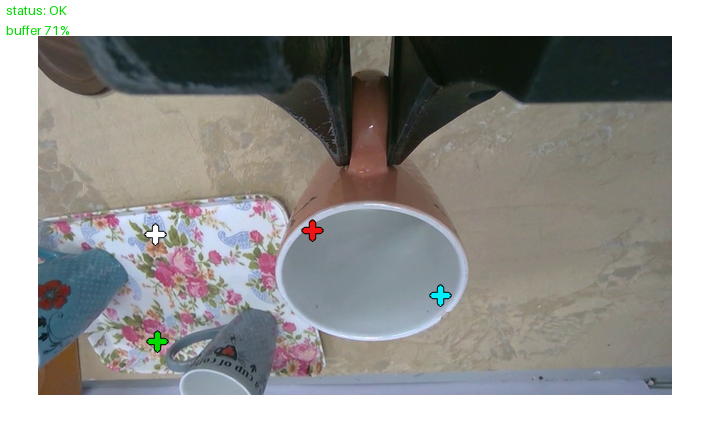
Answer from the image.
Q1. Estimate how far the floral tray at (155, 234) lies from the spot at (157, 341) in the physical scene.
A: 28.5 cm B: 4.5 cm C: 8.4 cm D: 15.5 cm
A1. D

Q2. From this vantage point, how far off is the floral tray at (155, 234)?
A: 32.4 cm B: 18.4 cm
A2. A

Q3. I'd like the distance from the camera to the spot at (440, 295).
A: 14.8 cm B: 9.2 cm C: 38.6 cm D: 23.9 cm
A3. A

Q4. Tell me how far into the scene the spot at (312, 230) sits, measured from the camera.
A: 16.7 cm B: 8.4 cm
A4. A

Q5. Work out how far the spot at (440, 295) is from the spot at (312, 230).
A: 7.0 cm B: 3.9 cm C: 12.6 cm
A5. A

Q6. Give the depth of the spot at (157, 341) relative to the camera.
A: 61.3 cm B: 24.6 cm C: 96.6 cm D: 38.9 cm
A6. D

